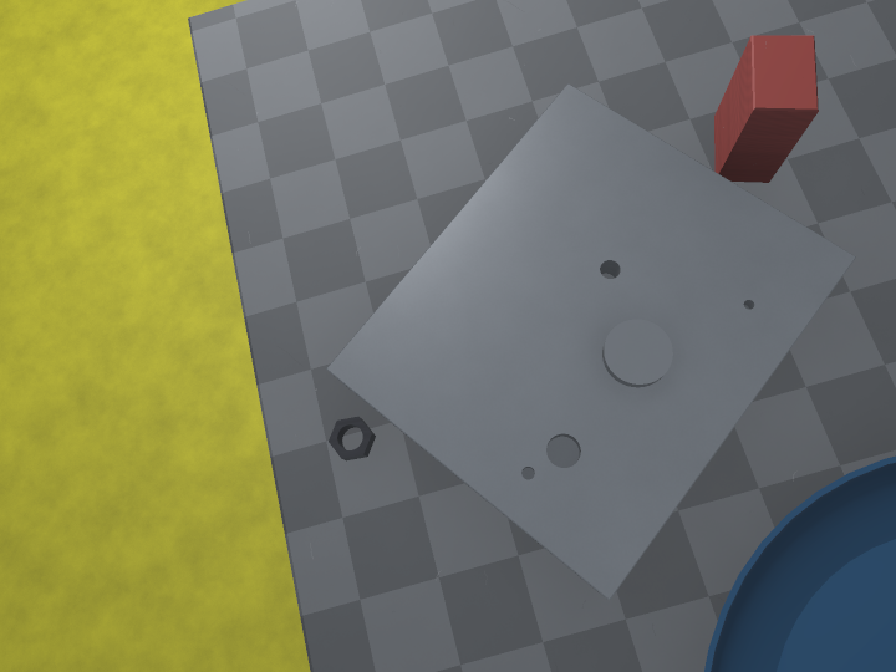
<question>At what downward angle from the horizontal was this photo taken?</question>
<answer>73 deg</answer>
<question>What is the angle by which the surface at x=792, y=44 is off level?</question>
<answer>0 deg</answer>
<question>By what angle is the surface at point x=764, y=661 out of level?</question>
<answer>20 deg</answer>
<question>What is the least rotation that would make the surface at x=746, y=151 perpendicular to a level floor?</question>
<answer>0 deg</answer>
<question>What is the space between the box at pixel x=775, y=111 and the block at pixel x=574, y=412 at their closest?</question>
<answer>15 millimeters</answer>
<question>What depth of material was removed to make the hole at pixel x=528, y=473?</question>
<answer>6 millimeters</answer>
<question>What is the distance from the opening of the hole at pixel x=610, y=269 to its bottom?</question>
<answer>17 millimeters</answer>
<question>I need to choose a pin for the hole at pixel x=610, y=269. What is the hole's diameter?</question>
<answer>10 millimeters</answer>
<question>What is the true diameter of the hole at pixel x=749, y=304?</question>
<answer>5 millimeters</answer>
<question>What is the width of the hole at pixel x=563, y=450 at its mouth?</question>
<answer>15 millimeters</answer>
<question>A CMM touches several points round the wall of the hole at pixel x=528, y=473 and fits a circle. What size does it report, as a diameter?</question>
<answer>6 millimeters</answer>
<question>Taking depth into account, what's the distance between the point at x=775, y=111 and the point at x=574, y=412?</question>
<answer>161 millimeters</answer>
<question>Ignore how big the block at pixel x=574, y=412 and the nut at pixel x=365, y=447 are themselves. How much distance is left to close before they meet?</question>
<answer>8 millimeters</answer>
